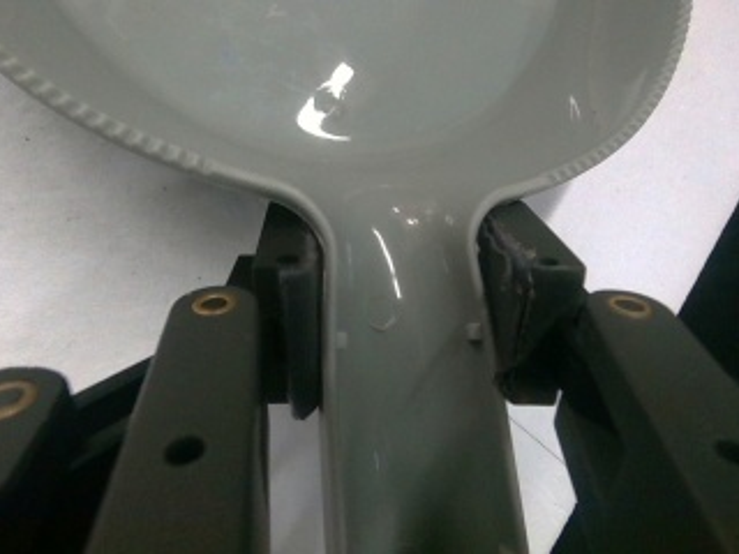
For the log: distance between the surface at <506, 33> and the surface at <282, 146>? They're about 6.8cm apart.
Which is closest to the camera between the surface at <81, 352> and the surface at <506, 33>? The closer one is the surface at <81, 352>.
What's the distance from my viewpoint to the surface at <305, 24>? Depth: 11.3cm.
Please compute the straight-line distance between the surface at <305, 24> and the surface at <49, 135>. Just about 6.2cm.
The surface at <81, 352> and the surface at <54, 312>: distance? It comes to 1.0cm.
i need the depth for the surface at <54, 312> 10.5cm from the camera.
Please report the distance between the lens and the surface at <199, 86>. It's about 10.3cm away.
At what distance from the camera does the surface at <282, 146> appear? I'd estimate 10.7cm.
